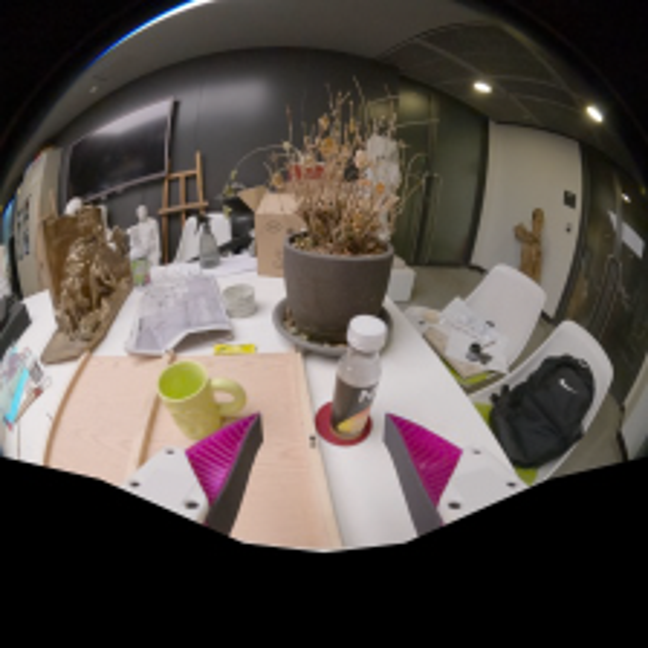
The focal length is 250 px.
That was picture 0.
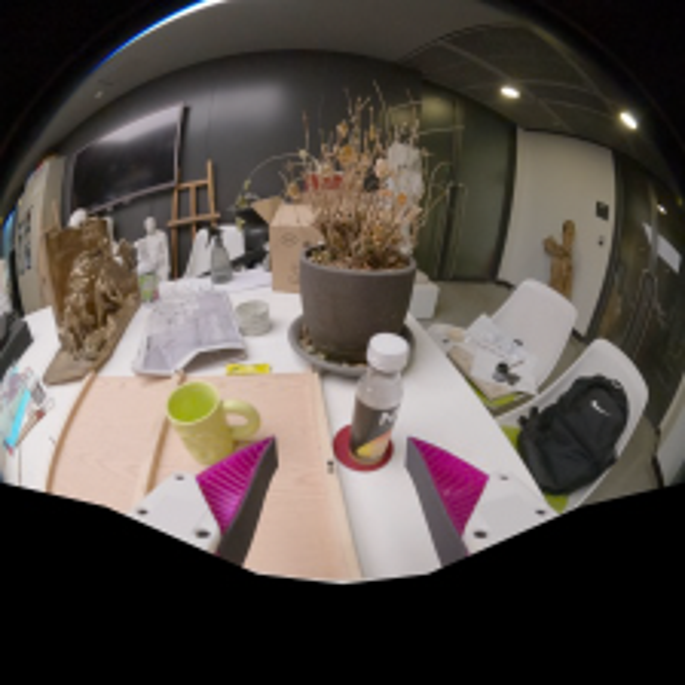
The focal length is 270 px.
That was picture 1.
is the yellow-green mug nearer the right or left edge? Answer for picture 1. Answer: left
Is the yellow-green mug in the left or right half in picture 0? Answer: left
